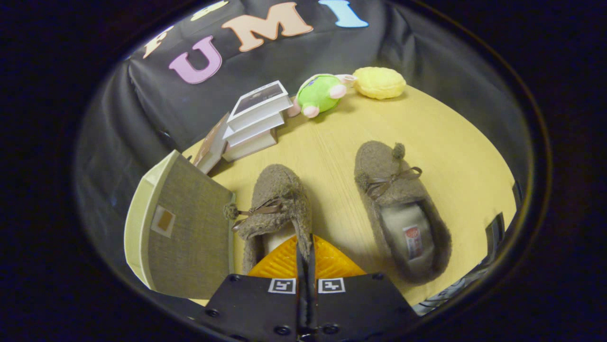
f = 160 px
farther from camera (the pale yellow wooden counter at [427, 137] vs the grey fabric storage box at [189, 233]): pale yellow wooden counter
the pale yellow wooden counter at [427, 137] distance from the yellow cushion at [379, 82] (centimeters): 22.8
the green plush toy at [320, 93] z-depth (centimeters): 34.3
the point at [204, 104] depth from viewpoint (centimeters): 59.9
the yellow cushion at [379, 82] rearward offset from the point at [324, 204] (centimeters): 7.1
